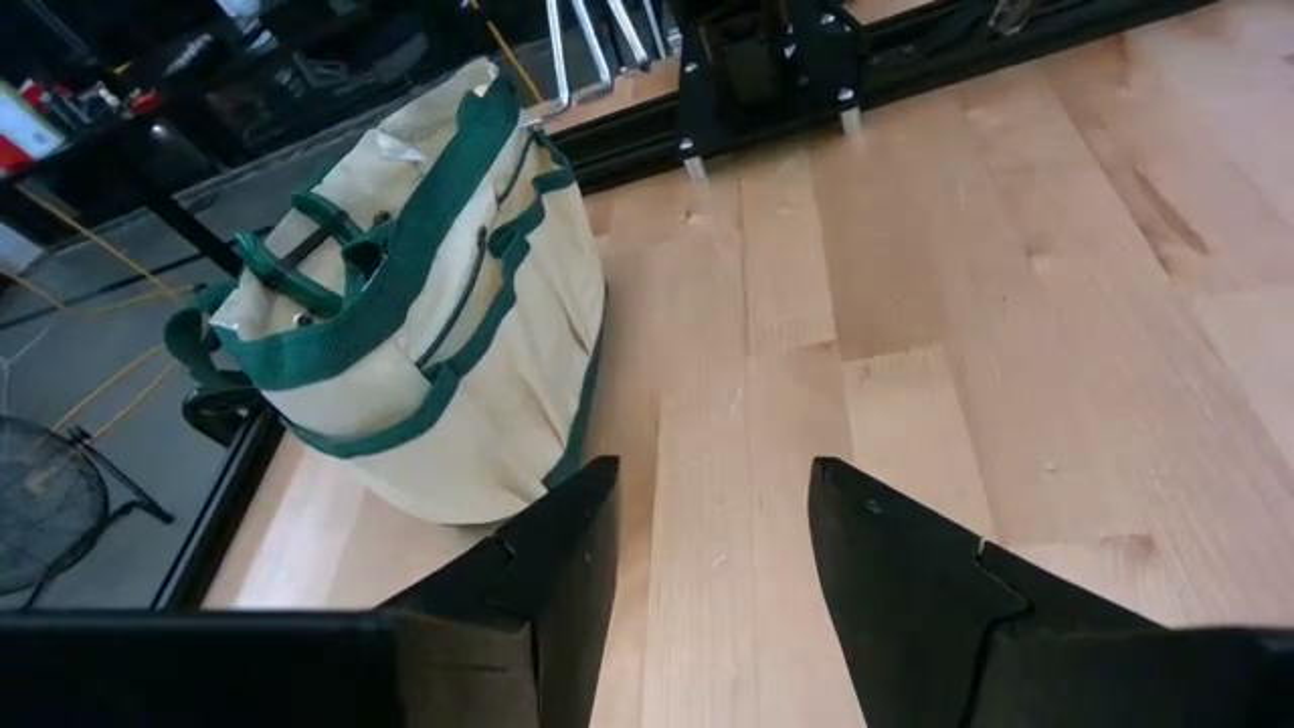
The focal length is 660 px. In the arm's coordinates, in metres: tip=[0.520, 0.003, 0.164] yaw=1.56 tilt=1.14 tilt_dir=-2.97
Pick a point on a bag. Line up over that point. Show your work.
Bag: at (407, 320)
Where the gripper would land: below the picture
Gap right in the picture ≈ -0.120 m
Gap up in the picture ≈ 0.119 m
Picture right, in the arm's axes = (cos(yaw), sin(yaw)) = (cos(1.56), sin(1.56)) = (0.011, 1.000)
Picture up, in the arm's axes = (-sin(yaw), cos(yaw)) = (-1.000, 0.011)
Move = gap right × picture right + gap up × picture up = -0.120 × (0.011, 1.000) + 0.119 × (-1.000, 0.011) = (-0.120, -0.119) m
New position = tip + move = (0.520, 0.003) + (-0.120, -0.119) = (0.400, -0.116) m
Distance to move = √((-0.120)² + (-0.119)²) = 0.169 m
Already lined up (within 0.02 m)? 0.169 ≥ 0.02, so no
